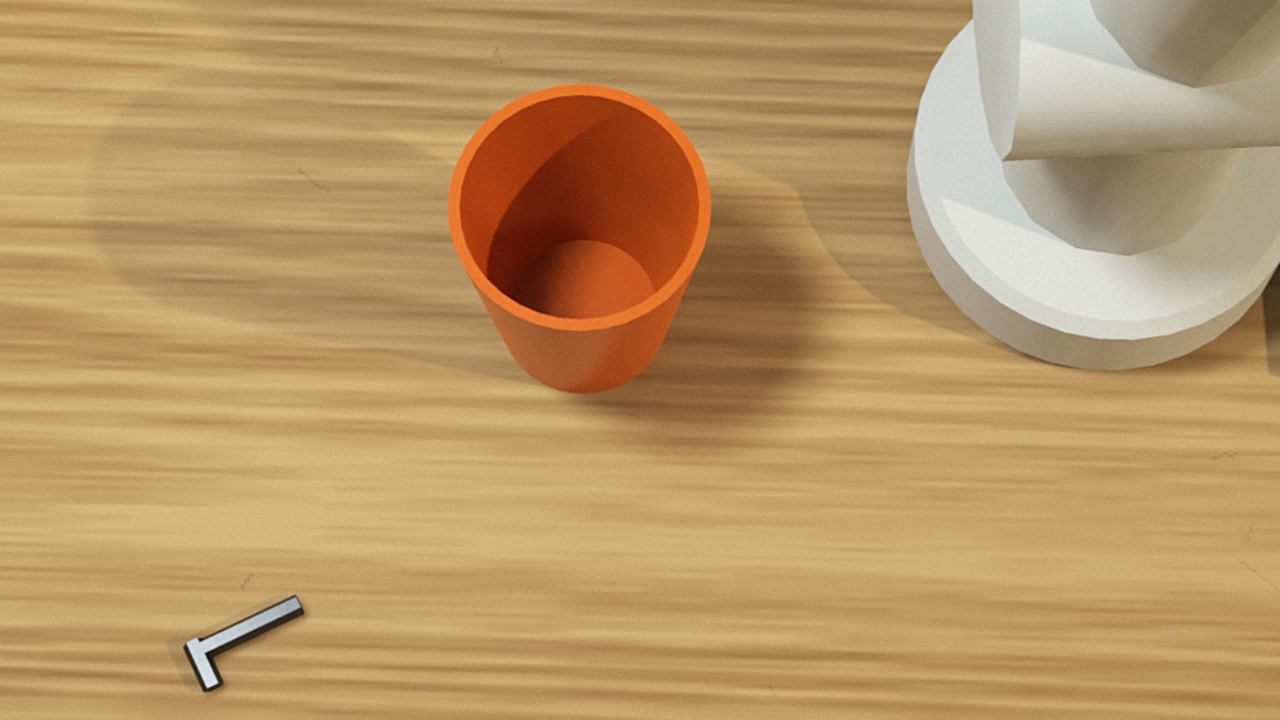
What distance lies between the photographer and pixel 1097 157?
0.810 metres

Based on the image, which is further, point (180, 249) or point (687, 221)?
point (180, 249)

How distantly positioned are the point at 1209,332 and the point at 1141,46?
0.174 meters

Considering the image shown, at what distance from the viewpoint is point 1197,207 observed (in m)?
0.848

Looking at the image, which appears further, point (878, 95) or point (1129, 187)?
point (878, 95)

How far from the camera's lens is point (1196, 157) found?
2.642 ft

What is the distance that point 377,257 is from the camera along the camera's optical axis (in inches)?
35.60

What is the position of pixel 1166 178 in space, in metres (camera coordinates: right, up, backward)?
(0.134, 0.046, -0.814)

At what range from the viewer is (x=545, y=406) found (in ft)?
2.922

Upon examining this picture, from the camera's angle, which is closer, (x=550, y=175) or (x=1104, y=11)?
(x=1104, y=11)

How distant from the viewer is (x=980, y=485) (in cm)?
88.4

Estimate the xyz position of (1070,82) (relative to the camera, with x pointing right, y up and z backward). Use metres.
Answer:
(0.100, 0.065, -0.742)

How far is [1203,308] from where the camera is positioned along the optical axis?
865 millimetres

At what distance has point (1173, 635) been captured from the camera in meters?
0.871

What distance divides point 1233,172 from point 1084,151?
0.389 feet

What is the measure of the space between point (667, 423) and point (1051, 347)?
108mm

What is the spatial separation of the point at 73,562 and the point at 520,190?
0.526 ft

